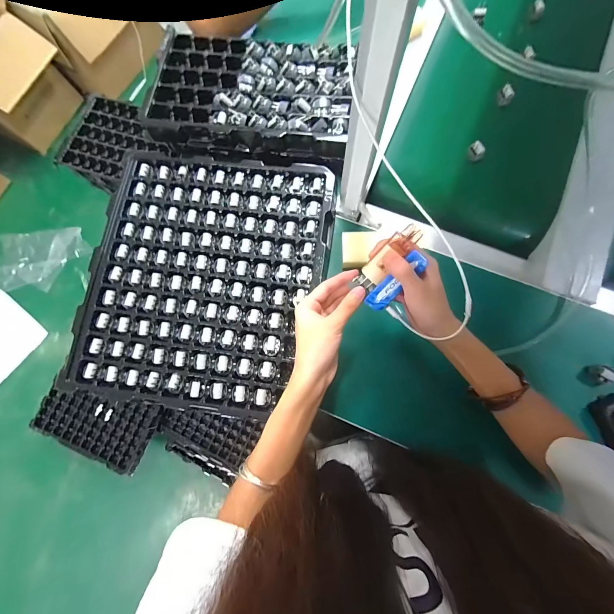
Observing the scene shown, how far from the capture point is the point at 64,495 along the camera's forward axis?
111.7cm

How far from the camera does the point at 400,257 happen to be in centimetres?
30.3

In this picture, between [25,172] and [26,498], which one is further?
[25,172]

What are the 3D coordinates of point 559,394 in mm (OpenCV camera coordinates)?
(369, 128, 423)

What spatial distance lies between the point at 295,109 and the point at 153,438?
3.579 ft

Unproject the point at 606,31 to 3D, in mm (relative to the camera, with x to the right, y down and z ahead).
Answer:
(580, -533, 561)

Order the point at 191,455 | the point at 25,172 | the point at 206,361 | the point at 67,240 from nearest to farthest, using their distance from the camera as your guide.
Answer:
the point at 206,361 < the point at 191,455 < the point at 67,240 < the point at 25,172

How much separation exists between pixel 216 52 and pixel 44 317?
1.40 meters

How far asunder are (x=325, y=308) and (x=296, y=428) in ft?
0.47

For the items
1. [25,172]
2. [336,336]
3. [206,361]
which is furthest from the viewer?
[25,172]

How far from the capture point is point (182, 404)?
1.328 feet

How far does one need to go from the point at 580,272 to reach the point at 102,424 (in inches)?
52.43

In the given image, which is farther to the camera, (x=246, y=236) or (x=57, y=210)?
(x=57, y=210)

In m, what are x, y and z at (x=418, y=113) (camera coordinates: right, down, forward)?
(0.198, -0.343, 0.516)

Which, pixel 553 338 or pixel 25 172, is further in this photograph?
pixel 25 172

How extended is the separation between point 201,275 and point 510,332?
48.0cm

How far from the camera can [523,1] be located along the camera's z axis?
0.57 meters

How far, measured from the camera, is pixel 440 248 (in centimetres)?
51.4

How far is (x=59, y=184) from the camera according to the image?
4.865 ft

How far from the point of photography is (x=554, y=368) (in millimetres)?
430

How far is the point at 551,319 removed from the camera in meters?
0.44

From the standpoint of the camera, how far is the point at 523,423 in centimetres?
34.5

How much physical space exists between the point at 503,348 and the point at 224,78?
629 millimetres
